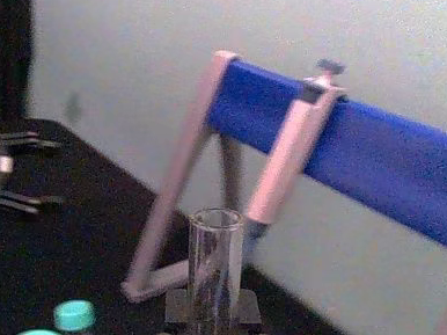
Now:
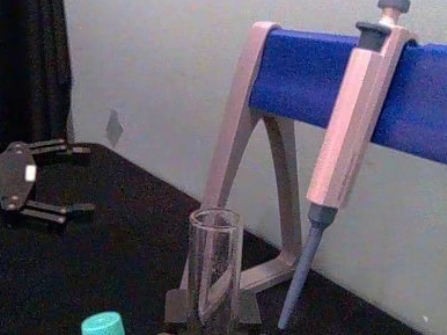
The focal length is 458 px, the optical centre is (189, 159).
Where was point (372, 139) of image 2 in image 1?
[304, 172]
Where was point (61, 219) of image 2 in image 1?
[31, 209]
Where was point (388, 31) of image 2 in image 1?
[324, 90]
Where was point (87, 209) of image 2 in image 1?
[54, 201]
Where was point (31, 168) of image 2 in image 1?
[5, 159]
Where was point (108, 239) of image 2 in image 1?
[65, 221]
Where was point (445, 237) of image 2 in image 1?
[354, 245]
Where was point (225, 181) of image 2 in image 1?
[179, 186]
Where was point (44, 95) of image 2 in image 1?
[3, 68]
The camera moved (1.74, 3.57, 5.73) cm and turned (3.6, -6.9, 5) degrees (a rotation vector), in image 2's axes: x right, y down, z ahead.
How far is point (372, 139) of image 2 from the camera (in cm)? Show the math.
Match in image 1: (304, 172)
Lens distortion: small
Corrected for the turn = (304, 172) rotated by (-3.6, 6.9, -5) degrees = (367, 189)
Parallax in y = 189 - 139 = 50 px
Pixels from centre = 189 - 159 = 30 px
Depth = (focal length × move down - pixels from centre × move ahead) / parallax = (458 × 3.57 - 30 × 5.73) / 50 = (1635.06 - 171.9) / 50 = 1463.16 / 50 = 29.3 cm
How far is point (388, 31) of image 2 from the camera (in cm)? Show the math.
Match in image 1: (324, 90)
Lens distortion: small
Corrected for the turn = (324, 90) rotated by (-3.6, 6.9, -5) degrees = (379, 103)
Parallax in y = 103 - 31 = 72 px
Pixels from centre = 103 - 159 = -56 px
Depth = (focal length × move down - pixels from centre × move ahead) / parallax = (458 × 3.57 - (-56) × 5.73) / 72 = (1635.06 - (-320.88)) / 72 = 1955.94 / 72 = 27.2 cm
